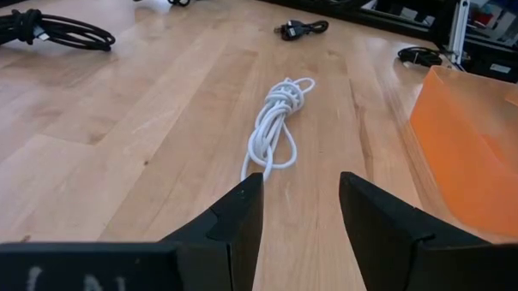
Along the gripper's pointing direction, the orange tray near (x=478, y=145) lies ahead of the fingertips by 11 cm.
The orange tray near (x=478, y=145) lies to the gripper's right.
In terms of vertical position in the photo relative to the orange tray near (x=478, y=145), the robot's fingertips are further down.
